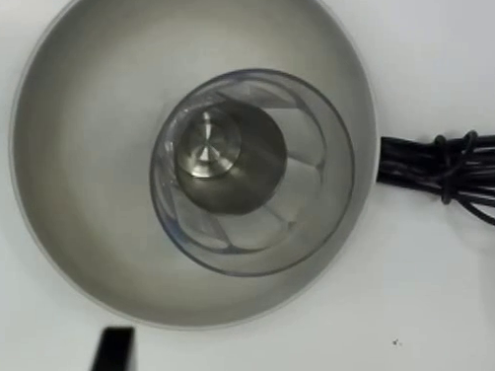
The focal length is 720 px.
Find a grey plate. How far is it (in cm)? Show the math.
Position in the image: (196, 16)
Edge pixels: (11, 139), (378, 139)
Size in the image = 378 − 11 = 367 px
Real size ≈ 22.1 cm
Depth = focal length × real size / size in the image = 720 × 22.1 / 367 = 43.4 cm
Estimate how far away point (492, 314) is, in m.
0.544
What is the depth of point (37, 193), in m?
0.437
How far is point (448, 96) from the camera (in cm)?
48.7
